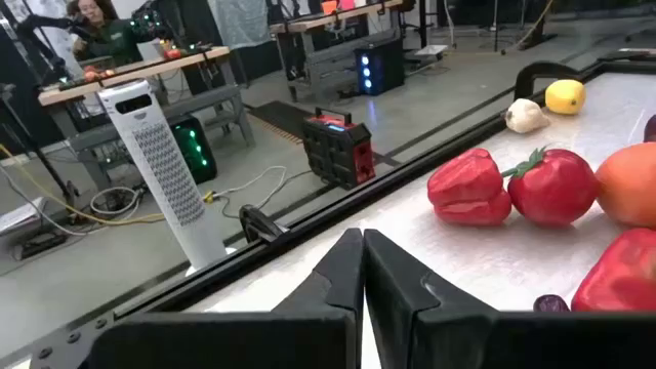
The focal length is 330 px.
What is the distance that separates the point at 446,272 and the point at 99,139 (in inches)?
116.90

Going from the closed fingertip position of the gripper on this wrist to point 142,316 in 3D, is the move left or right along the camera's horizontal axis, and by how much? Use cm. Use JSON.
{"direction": "left", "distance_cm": 3.0}

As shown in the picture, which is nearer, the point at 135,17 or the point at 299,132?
the point at 135,17

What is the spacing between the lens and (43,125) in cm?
307.6

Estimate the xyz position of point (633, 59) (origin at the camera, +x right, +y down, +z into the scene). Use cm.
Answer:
(58.5, -24.8, 63.6)

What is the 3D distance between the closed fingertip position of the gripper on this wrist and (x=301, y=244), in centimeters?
27.1

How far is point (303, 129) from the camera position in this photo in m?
2.278

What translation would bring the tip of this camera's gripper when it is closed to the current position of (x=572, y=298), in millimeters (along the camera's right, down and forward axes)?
(176, 66, 144)

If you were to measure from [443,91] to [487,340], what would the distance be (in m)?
3.823

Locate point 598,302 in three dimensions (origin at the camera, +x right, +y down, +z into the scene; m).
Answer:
(0.178, 0.077, 0.219)

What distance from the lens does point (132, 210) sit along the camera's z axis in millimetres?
2499

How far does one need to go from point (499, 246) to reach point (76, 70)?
360.8 centimetres

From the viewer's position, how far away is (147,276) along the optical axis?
1.815 m

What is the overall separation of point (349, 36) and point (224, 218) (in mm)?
2893

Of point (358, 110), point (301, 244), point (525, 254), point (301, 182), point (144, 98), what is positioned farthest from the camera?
point (358, 110)

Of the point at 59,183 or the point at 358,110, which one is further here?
the point at 358,110

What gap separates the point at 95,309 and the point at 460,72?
4.117m

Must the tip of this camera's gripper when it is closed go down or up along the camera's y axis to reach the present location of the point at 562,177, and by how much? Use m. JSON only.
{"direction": "up", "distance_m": 0.028}

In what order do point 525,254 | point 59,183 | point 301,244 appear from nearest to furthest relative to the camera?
point 525,254, point 301,244, point 59,183

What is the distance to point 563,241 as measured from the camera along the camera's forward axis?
0.995 ft

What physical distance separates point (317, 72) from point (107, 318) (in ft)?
12.199

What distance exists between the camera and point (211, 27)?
4.250m

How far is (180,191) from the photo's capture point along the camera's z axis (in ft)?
4.760

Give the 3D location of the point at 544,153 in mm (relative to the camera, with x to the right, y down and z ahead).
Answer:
(204, -33, 315)

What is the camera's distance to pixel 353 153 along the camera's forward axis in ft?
6.301

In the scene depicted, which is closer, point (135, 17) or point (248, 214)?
point (248, 214)

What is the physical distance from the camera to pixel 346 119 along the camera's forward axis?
6.496 feet
